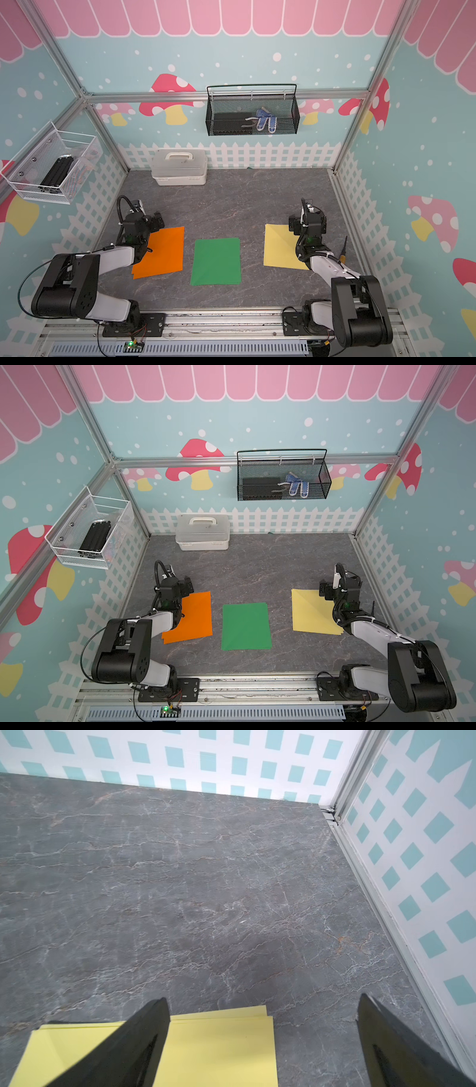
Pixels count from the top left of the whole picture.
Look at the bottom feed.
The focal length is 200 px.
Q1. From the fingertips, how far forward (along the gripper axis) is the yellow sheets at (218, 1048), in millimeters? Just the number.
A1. 41

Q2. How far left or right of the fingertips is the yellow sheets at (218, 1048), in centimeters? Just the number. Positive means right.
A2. -3.6

